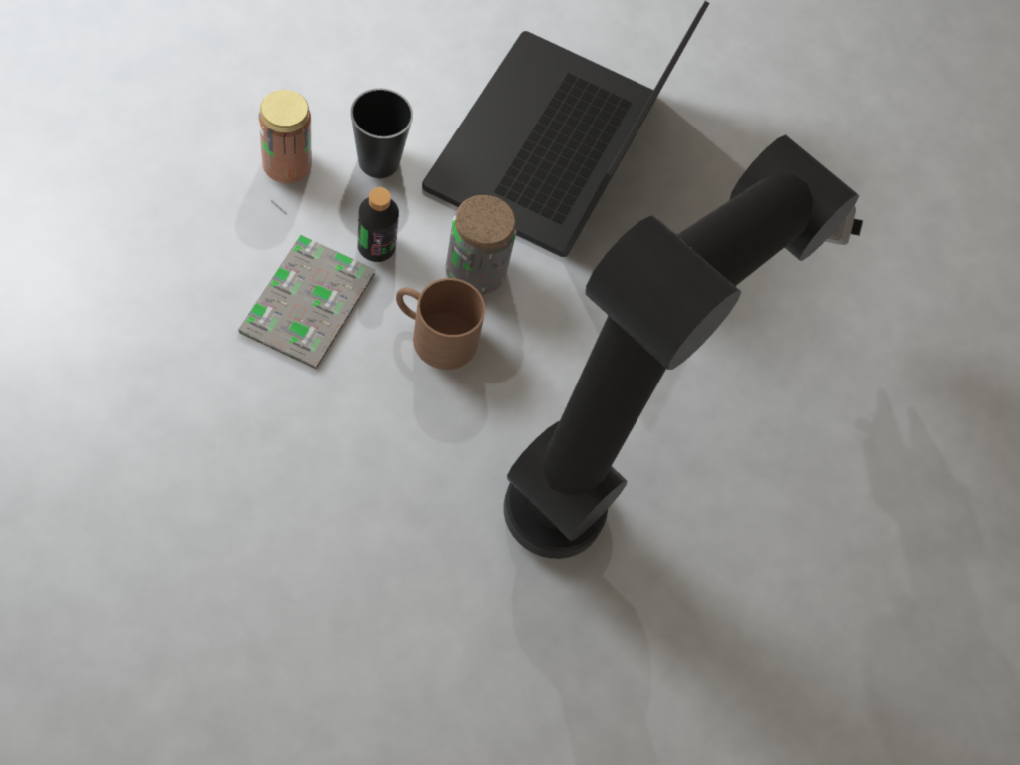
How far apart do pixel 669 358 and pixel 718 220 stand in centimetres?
19.6

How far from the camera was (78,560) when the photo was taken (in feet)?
5.220

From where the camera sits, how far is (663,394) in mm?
1800

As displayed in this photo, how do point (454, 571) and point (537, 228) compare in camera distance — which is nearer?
point (454, 571)

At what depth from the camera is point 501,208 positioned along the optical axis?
5.732ft

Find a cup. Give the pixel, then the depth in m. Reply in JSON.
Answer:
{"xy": [381, 121], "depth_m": 1.885}

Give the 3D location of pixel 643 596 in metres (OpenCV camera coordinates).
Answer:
(0.172, 0.275, 1.664)

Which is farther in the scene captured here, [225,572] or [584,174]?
[584,174]

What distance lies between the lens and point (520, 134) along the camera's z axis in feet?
6.419

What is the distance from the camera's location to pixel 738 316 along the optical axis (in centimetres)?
187.4

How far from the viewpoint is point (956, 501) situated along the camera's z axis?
1783mm

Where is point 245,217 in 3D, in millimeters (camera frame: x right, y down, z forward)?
(-377, -235, 1843)

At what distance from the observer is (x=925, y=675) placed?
166.4 cm

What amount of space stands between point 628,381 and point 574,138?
0.745 metres

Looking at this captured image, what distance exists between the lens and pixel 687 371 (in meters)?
1.822

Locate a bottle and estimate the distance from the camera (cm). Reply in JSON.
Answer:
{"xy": [378, 226], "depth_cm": 176.1}

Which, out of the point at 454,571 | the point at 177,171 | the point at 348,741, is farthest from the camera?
the point at 177,171

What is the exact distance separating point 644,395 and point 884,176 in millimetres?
872

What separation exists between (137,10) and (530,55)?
0.608 m
